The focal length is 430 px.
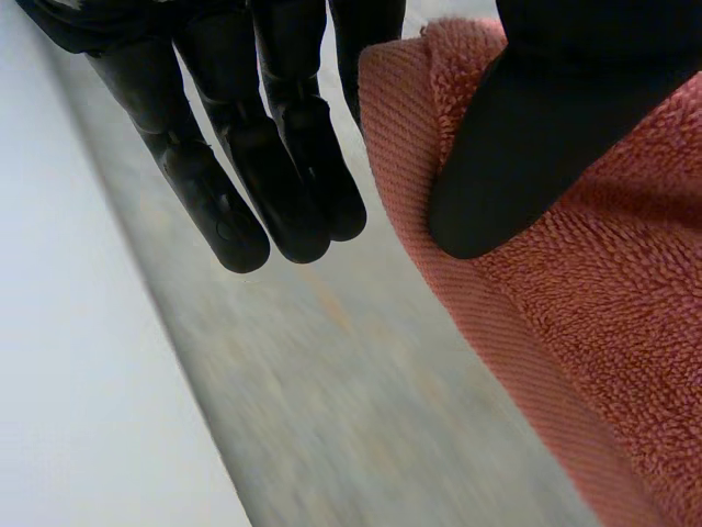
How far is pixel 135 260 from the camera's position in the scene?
0.640m

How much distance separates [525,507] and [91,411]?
0.463 m

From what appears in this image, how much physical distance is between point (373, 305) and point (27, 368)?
377 mm

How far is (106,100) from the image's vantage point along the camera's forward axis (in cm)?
77.9

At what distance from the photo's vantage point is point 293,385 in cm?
54.3

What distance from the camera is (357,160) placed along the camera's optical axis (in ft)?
1.990

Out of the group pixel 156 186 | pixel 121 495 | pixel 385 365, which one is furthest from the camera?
pixel 156 186

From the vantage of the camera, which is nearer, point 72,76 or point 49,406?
point 49,406

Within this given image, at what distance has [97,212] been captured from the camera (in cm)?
64.7

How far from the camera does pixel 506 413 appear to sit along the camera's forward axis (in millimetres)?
465

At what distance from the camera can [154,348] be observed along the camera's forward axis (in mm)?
565

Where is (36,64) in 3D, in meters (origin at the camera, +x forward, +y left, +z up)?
(0.746, 0.551, 0.355)

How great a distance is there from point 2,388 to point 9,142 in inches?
15.20

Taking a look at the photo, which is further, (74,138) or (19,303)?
(74,138)

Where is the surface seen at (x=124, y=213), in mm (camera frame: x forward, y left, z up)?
(678, 360, 85)

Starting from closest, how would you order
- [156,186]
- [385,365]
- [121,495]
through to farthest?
[121,495]
[385,365]
[156,186]

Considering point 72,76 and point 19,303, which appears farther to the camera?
point 72,76

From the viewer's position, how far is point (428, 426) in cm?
48.4

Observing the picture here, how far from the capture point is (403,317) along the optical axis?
52.7cm

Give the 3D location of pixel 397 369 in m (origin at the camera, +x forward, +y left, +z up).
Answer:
(0.512, -0.054, -0.122)

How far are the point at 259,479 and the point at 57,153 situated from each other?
572mm

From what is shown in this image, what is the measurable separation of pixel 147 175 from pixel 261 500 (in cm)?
52.6

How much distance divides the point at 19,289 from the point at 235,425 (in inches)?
11.64
